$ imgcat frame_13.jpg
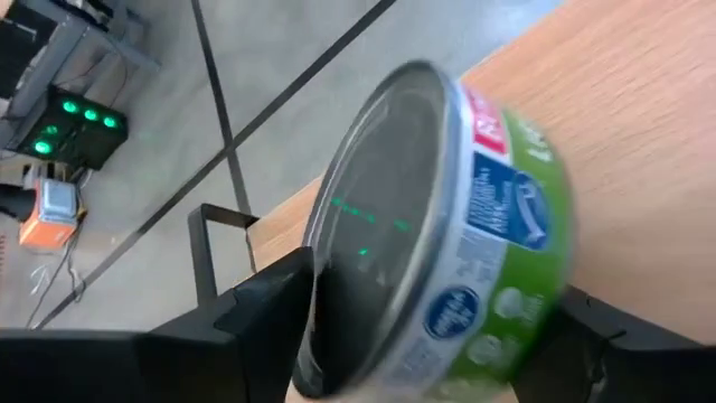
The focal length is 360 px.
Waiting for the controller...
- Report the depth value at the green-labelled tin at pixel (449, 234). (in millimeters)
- roughly 65 millimeters
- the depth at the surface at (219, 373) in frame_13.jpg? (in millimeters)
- roughly 50 millimeters
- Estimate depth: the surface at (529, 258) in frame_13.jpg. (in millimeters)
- roughly 69 millimeters
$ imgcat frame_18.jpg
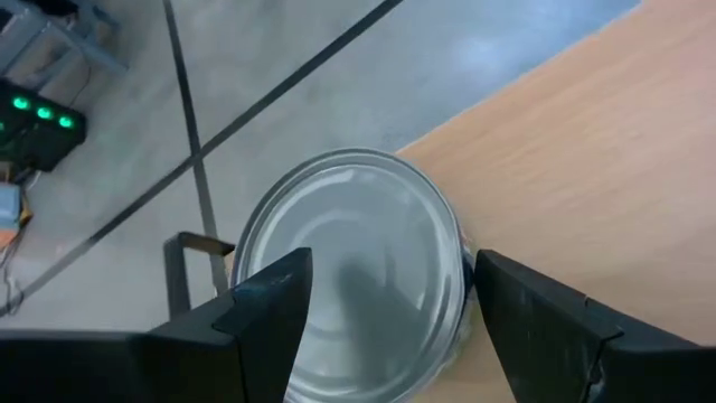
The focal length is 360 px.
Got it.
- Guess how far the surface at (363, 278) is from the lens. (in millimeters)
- roughly 111 millimeters
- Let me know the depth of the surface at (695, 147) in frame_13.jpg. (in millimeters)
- roughly 97 millimeters
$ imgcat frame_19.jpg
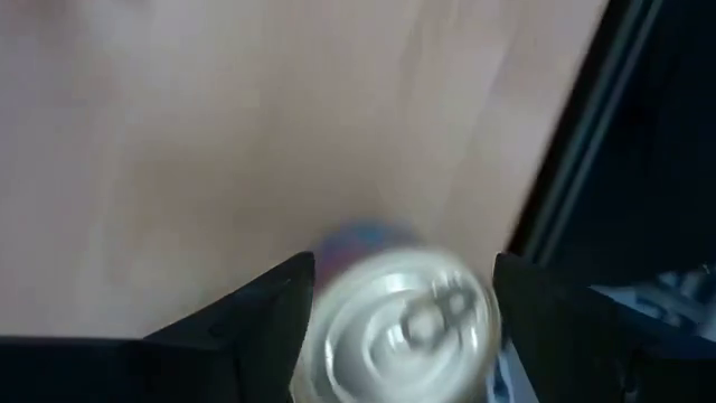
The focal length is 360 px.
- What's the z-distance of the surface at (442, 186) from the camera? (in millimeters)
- roughly 175 millimeters
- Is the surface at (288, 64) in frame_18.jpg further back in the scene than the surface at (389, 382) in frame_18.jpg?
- yes
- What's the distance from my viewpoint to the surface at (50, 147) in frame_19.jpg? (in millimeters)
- roughly 127 millimeters
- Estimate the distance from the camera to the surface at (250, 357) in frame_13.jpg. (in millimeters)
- roughly 61 millimeters
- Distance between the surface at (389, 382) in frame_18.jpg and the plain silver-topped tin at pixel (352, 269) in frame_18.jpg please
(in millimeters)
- roughly 34 millimeters
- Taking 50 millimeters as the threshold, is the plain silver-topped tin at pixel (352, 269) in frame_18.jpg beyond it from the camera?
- yes
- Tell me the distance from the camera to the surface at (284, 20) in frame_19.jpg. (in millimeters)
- roughly 138 millimeters
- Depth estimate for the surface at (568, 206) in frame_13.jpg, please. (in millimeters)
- roughly 76 millimeters
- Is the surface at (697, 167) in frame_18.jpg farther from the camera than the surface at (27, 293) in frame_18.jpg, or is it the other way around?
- the surface at (27, 293) in frame_18.jpg
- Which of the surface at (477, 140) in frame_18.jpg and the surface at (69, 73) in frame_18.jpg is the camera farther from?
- the surface at (69, 73) in frame_18.jpg
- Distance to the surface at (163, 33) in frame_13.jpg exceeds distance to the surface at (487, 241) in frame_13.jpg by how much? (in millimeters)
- roughly 2510 millimeters
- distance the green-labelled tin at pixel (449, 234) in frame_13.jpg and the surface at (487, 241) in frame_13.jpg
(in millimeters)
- roughly 8 millimeters
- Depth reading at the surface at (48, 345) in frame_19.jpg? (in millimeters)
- roughly 35 millimeters
